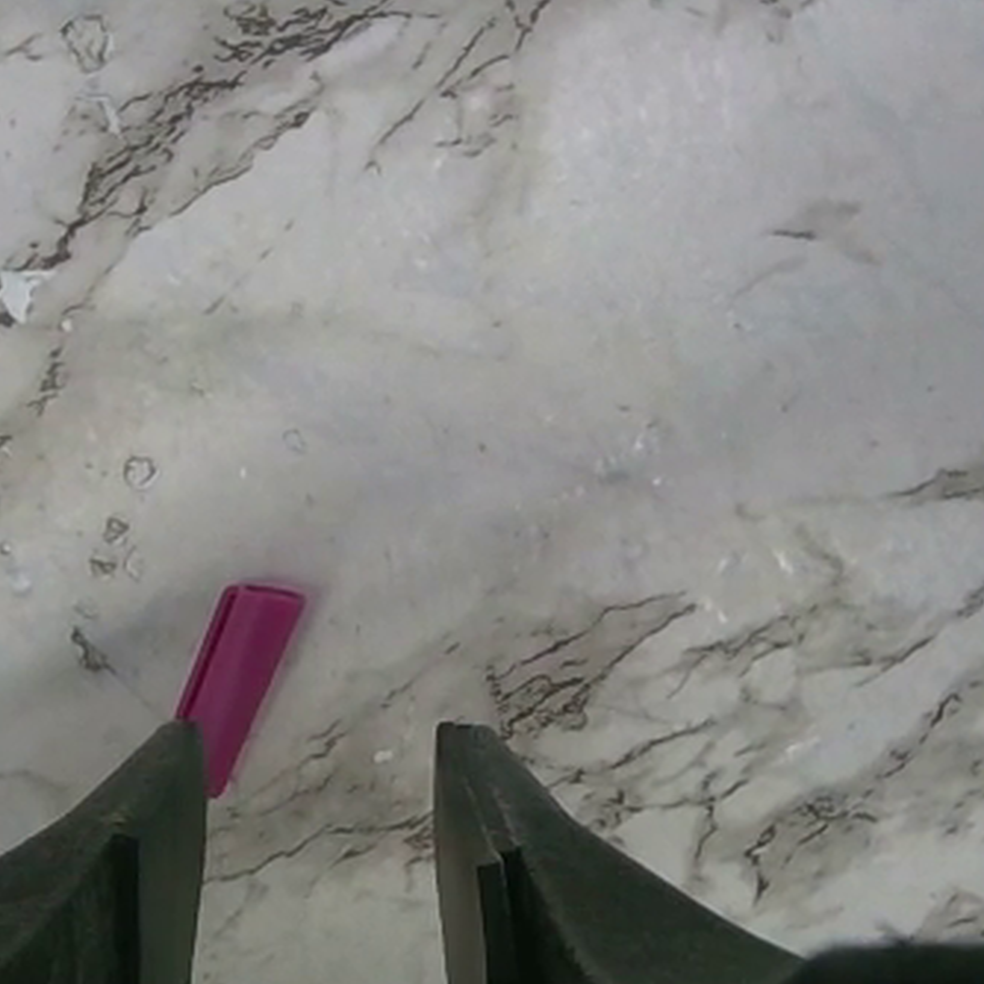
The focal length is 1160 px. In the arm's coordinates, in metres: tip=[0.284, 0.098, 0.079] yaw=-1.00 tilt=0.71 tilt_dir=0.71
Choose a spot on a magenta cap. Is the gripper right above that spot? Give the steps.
Magenta cap: at (254, 626)
Spot straight below the gripper: (370, 639)
Error right in the picture ≈ -0.020 m
Error up in the picture ≈ 0.004 m
Picture right, in the arm's axes = (cos(yaw), sin(yaw)) = (cos(-1.00), sin(-1.00)) = (0.540, -0.841)
Picture up, in the arm's axes = (-sin(yaw), cos(yaw)) = (0.841, 0.540)
Move = error right × picture right + error up × picture up = -0.020 × (0.540, -0.841) + 0.004 × (0.841, 0.540) = (-0.007, 0.019) m
New position = tip + move = (0.284, 0.098) + (-0.007, 0.019) = (0.277, 0.117) m
Distance to move = √((-0.007)² + 0.019²) = 0.02025 m
Lined up (within 0.02 m)? 0.02025 ≥ 0.02, so no
